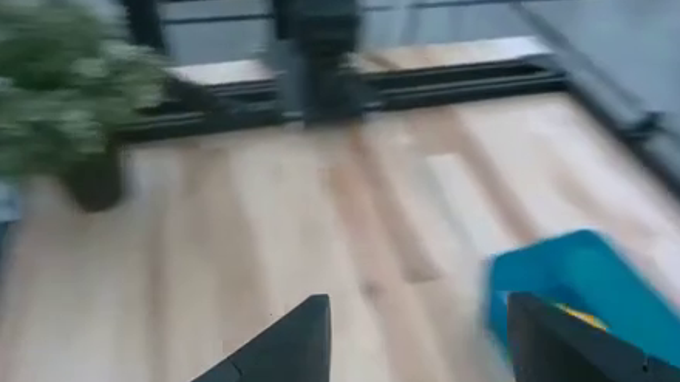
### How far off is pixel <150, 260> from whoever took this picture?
Roughly 49.8 centimeters

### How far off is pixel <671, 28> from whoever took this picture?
Roughly 313.2 centimeters

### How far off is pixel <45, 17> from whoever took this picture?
Roughly 42.1 centimeters

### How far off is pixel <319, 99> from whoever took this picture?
Roughly 66.6 centimeters

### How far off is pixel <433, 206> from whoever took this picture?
Roughly 56.3 centimeters

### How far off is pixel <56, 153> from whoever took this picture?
Roughly 43.6 centimeters

